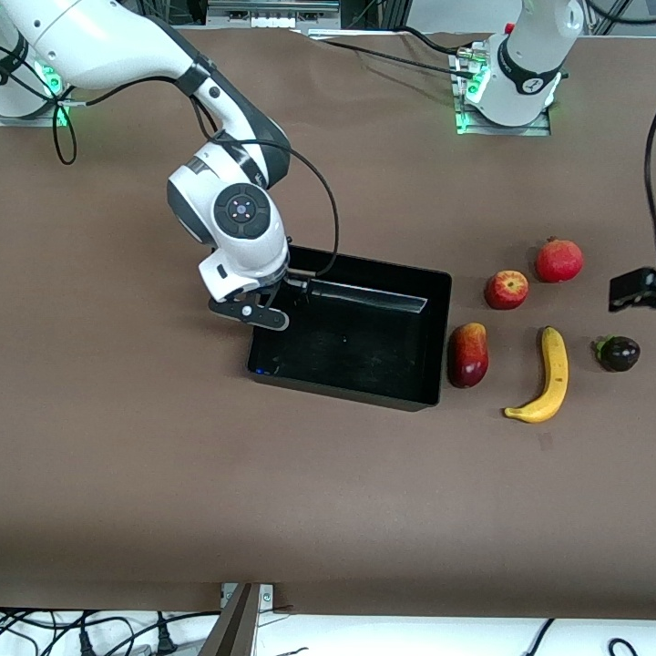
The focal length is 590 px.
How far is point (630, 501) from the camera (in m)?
1.013
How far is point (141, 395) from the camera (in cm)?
106.8
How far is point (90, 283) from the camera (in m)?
1.141
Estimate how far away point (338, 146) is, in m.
1.238
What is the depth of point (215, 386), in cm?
107.5
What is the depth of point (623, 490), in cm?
101.6
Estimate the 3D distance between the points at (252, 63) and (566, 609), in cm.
120.2
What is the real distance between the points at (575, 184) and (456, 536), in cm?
74.5
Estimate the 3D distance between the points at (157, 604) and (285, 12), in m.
2.015
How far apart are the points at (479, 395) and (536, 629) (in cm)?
38.3
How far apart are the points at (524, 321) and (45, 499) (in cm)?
92.2
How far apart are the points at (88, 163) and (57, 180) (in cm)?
7.3
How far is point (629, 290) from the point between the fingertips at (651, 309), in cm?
10.6
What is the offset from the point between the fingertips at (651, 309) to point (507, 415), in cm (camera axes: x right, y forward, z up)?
-2.7, 34.7, -17.7
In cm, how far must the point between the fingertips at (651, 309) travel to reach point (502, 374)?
39.1
